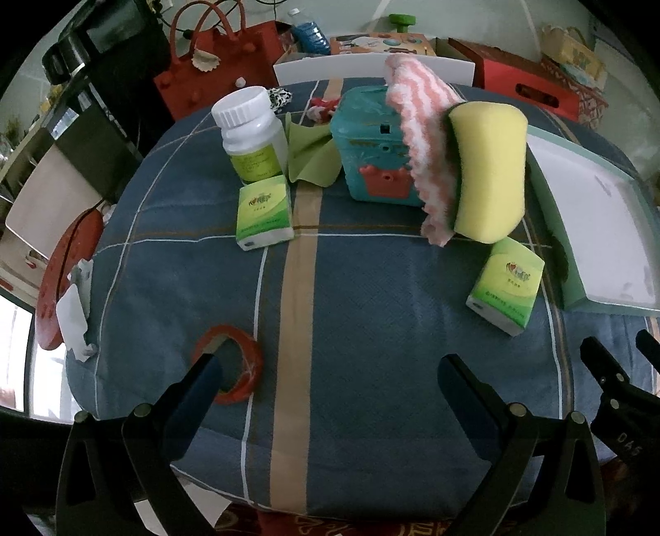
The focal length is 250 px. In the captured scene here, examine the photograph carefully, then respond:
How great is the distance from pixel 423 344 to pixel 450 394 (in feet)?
0.222

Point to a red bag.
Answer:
[218, 62]

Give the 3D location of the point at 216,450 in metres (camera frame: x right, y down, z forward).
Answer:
(-0.083, 0.123, 0.145)

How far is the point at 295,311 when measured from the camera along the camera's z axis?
0.183 meters

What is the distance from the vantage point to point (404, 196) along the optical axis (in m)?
0.197

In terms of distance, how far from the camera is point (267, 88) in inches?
16.36

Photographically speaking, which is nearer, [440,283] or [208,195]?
[440,283]

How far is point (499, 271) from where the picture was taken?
0.485ft

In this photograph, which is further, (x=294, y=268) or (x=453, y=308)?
(x=294, y=268)

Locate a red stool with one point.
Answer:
(66, 272)

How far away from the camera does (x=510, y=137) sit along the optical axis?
11.0 cm

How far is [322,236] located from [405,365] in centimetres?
11.9

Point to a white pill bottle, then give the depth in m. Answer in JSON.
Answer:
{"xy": [251, 132], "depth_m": 0.180}

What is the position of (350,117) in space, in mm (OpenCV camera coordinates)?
(15, -114, 147)

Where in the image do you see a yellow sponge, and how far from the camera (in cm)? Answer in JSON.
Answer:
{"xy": [488, 169], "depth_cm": 12.0}

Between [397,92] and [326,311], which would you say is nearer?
[397,92]

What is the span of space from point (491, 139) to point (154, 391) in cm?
30.9

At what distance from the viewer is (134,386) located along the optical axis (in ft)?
0.559

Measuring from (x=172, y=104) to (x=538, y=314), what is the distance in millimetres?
763

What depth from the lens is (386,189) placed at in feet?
0.634

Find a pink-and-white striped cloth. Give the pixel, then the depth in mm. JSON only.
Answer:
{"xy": [416, 124], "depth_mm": 118}

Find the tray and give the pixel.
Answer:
[599,226]

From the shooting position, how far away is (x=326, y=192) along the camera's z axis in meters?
0.228
